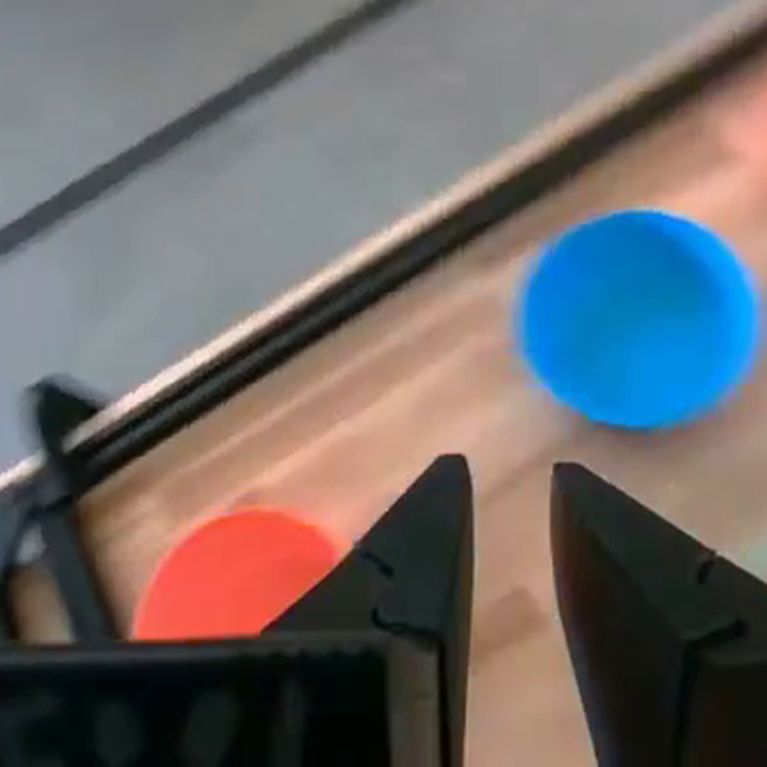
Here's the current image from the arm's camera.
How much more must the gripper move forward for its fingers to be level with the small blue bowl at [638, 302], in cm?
That'd be 31.1 centimetres.
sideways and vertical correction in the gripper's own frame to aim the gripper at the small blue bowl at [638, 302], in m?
It's 0.096 metres to the right and 0.056 metres down in the gripper's frame.
